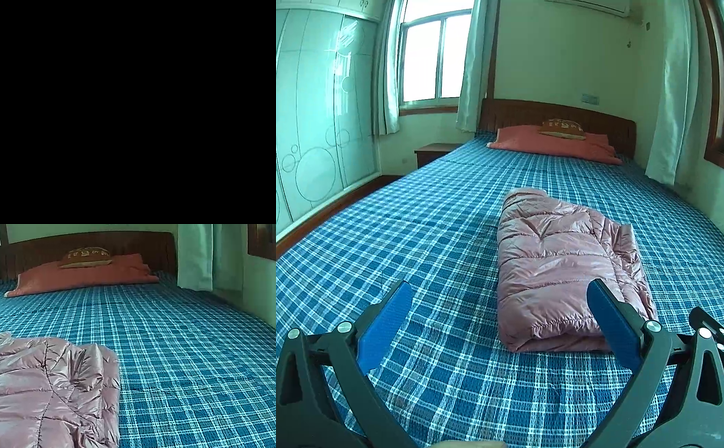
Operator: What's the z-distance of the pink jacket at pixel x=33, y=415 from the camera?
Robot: 9.4 inches
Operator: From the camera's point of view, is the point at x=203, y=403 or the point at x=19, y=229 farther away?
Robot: The point at x=19, y=229
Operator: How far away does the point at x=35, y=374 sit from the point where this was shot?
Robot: 12.7 inches
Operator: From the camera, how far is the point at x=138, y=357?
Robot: 21.8 inches
